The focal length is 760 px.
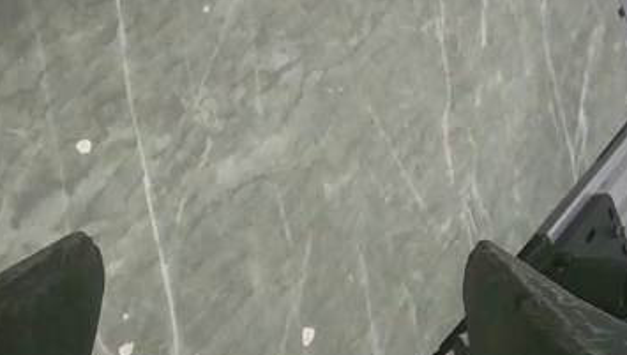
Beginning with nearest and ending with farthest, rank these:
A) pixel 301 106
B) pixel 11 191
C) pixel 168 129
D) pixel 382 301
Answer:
pixel 11 191 < pixel 168 129 < pixel 301 106 < pixel 382 301

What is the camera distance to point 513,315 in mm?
113

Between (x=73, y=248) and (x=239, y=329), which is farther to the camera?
(x=239, y=329)

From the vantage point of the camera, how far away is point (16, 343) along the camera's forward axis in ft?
0.349

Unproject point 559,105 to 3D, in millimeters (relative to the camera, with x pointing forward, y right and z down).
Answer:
(590, 190, -56)

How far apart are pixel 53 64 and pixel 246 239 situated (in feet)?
0.424

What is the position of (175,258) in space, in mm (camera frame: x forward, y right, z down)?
(369, -66, 39)

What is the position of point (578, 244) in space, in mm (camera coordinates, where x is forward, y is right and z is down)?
(575, 199, 50)

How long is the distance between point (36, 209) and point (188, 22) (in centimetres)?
12.0

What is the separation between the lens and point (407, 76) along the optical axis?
18.90 inches

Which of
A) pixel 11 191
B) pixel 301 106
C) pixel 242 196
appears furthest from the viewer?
pixel 301 106

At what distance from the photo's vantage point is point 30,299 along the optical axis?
111mm

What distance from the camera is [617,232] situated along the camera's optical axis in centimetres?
61.1

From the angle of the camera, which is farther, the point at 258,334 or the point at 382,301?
the point at 382,301

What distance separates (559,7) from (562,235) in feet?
0.590

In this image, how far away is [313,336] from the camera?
421 mm

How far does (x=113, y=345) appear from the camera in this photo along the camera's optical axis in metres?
0.347

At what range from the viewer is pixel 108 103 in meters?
0.351

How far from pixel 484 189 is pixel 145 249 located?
25.7 centimetres

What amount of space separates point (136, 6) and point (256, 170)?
10.3 cm

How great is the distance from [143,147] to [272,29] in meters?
0.103

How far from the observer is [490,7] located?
540 mm

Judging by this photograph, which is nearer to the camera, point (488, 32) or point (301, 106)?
point (301, 106)
